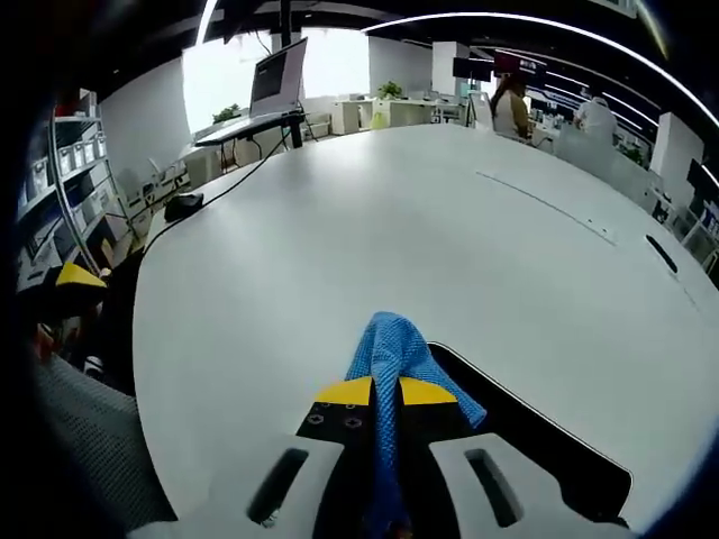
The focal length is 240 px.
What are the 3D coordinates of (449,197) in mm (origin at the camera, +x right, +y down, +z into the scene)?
(109, -105, 306)

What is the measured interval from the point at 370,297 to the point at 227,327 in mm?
119

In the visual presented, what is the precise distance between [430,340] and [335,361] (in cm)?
6.4

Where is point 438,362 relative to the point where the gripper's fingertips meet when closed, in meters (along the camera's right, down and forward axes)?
(0.030, 0.001, 0.008)

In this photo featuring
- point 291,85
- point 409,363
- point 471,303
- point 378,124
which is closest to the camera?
point 409,363

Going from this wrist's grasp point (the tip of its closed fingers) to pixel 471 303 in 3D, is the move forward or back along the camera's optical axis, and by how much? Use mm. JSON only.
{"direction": "forward", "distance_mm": 44}

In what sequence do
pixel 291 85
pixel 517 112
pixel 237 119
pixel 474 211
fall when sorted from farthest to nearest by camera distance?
pixel 237 119
pixel 517 112
pixel 291 85
pixel 474 211

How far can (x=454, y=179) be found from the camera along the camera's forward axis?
14.14 inches

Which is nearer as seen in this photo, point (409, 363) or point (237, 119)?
point (409, 363)

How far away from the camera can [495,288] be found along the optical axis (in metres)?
0.182

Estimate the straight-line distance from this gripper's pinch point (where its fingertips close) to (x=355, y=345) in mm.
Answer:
33

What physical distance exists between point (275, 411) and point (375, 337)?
78 mm

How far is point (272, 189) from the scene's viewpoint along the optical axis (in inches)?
14.03

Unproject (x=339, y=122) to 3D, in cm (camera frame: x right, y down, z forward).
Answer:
(-61.3, -289.9, 391.9)

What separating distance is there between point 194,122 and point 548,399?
4804 mm

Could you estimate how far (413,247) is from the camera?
22.4cm

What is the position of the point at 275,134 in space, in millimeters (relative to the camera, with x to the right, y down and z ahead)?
(-1047, -1512, 2123)

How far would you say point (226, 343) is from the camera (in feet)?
0.496

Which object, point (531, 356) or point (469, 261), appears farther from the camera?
point (469, 261)

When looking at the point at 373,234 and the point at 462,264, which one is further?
the point at 373,234

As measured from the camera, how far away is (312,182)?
14.20 inches

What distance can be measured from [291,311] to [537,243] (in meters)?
0.271

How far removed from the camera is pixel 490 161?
46.1 centimetres

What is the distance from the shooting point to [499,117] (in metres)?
1.439

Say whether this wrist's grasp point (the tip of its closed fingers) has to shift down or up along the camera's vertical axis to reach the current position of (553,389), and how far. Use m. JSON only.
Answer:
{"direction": "down", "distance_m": 0.025}

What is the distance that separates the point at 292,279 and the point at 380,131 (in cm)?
68.3

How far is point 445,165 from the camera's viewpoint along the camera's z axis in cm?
41.4
